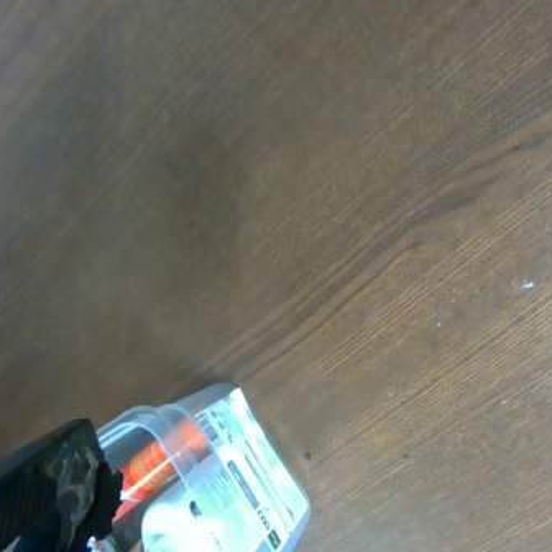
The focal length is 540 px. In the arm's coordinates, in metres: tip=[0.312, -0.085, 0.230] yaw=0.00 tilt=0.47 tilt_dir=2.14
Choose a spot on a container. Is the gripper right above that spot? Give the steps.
Container: at (214, 496)
Going straight down, the gripper lands at: (460, 296)
Gap right in the picture: about -0.123 m
Gap up in the picture: about -0.105 m
Picture right, in the arm's axes = (cos(yaw), sin(yaw)) = (cos(0.00), sin(0.00)) = (1.000, 0.000)
Picture up, in the arm's axes = (-sin(yaw), cos(yaw)) = (0.000, 1.000)
Move = gap right * picture right + gap up * picture up = -0.123 * (1.000, 0.000) + (-0.105) * (0.000, 1.000) = (-0.123, -0.105) m
New position = tip + move = (0.312, -0.085) + (-0.123, -0.105) = (0.189, -0.190) m
Length of the move = sqrt((-0.123)^2 + (-0.105)^2) = 0.162 m
Lined up (within 0.02 m)? 0.162 >= 0.02, so no
